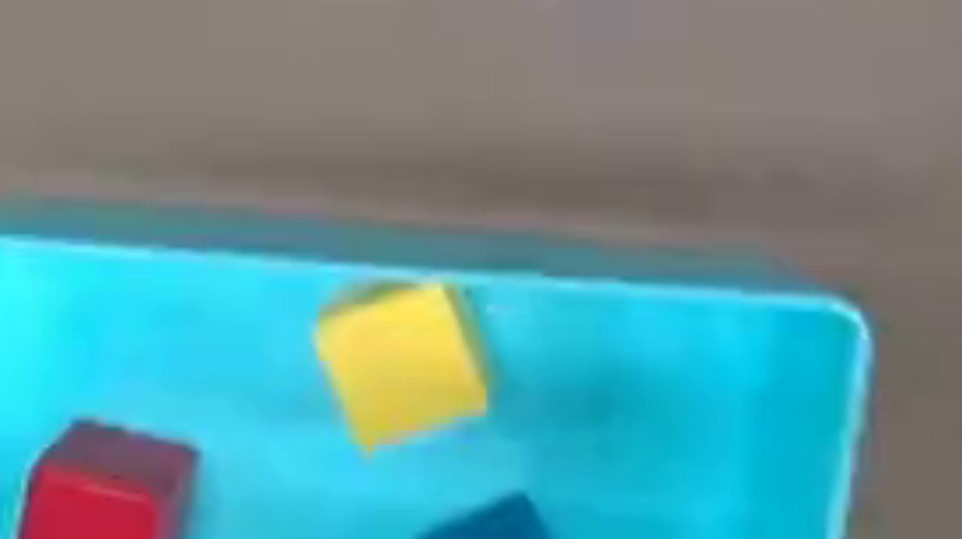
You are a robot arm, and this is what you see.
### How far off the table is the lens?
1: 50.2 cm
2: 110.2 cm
1

